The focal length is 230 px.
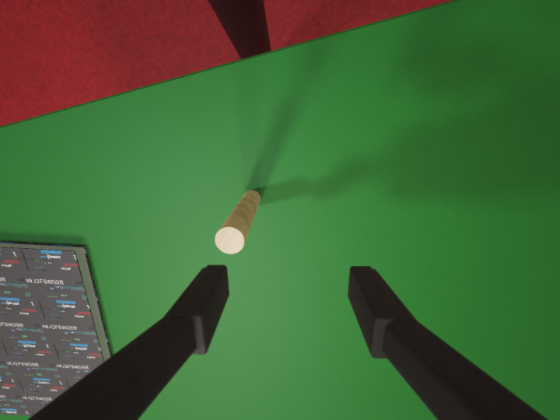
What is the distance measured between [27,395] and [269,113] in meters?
0.449

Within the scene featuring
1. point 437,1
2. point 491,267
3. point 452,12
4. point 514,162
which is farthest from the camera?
point 437,1

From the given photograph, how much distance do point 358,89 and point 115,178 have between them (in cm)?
22.6

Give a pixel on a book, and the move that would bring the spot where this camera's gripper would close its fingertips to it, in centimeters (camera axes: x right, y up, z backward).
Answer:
[47,323], offset (-25.8, -9.3, -14.6)

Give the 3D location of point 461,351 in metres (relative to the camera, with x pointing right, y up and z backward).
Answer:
(0.213, -0.166, -0.264)

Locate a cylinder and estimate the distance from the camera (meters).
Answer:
(238, 223), 0.130 meters

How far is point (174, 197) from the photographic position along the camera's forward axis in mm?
212

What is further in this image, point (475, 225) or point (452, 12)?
point (475, 225)

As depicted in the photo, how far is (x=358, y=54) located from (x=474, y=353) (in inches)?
13.58

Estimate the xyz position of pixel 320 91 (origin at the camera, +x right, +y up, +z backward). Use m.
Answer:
(0.032, 0.096, -0.182)

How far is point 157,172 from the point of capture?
20.4 centimetres

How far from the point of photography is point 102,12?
0.934 m

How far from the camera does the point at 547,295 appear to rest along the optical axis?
0.781 ft

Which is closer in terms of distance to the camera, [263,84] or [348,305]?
[263,84]

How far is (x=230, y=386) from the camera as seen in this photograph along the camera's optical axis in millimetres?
289

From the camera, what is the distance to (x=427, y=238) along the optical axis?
220 mm

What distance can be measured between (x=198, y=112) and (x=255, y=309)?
20.5 centimetres

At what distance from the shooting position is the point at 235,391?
11.49 inches

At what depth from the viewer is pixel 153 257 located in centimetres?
23.2
